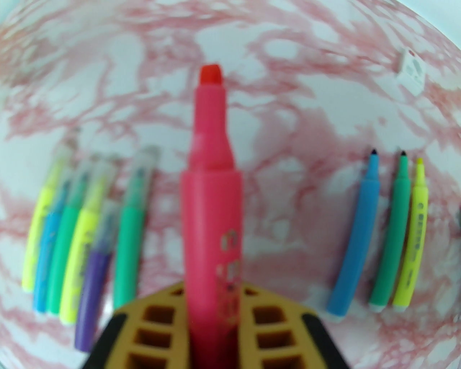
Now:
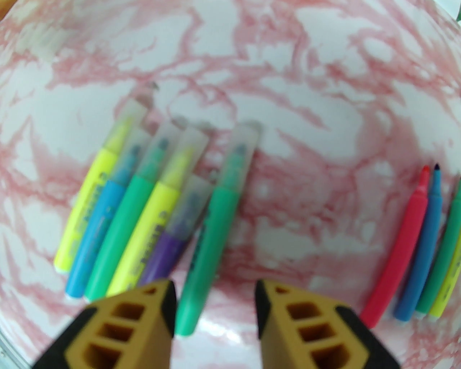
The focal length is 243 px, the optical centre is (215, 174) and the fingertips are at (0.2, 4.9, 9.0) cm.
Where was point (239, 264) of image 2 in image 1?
[156, 272]
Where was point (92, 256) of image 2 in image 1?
[46, 275]
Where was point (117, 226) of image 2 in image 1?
[59, 247]
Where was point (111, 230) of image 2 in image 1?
[55, 252]
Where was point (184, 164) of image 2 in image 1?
[99, 191]
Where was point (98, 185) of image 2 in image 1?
[43, 216]
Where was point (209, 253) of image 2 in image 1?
[124, 263]
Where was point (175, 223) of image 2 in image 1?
[98, 241]
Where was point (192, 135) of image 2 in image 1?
[103, 167]
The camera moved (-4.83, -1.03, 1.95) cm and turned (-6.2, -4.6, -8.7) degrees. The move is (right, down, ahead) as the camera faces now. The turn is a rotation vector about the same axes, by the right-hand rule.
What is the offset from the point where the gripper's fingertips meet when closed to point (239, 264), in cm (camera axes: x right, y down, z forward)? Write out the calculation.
Same point in image 1: (156, 272)
Lens distortion: too large to triangulate
Depth by eye ~ 13.3 cm
Right of the camera ~ 1.4 cm
Down from the camera ~ 5.2 cm
Offset = (right, down, depth) - fingertips = (1.4, 5.2, 13.3) - (0.2, 4.9, 9.0) = (1.2, 0.3, 4.3) cm
If I closed now, would that point be between the fingertips? no
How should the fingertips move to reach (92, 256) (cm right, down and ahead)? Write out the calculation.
Same point in image 1: (46, 275)
Lens distortion: too large to triangulate
Depth by eye ~ 13.1 cm
Right of the camera ~ -7.8 cm
Down from the camera ~ 5.2 cm
Offset = (right, down, depth) - fingertips = (-7.8, 5.2, 13.1) - (0.2, 4.9, 9.0) = (-8.0, 0.3, 4.1) cm
If I closed now, would that point be between the fingertips? no
